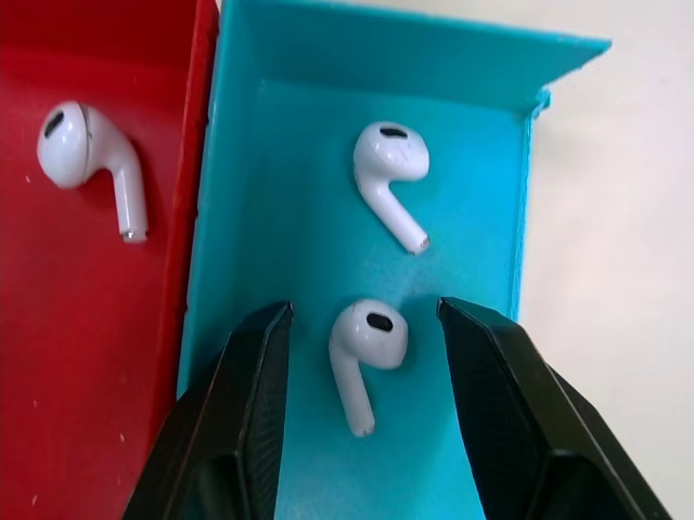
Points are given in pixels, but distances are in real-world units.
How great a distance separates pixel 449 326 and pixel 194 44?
2.99 inches

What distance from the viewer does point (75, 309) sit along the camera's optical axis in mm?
113

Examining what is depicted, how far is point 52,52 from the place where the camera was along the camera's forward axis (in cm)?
10.9

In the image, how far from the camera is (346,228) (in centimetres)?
10.9

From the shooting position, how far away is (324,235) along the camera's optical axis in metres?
0.108

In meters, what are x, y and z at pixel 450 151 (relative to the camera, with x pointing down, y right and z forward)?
(-0.029, 0.029, 0.114)

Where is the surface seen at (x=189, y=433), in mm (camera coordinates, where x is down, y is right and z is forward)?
(25, -22, 60)

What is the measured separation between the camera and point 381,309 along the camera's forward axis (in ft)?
0.339

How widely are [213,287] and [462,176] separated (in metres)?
0.070

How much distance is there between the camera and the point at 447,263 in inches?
4.35

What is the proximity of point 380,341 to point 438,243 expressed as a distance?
0.031 metres

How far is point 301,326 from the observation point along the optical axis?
103 mm

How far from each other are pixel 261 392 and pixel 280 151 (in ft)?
0.204

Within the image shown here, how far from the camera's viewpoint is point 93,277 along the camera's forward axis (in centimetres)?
11.3
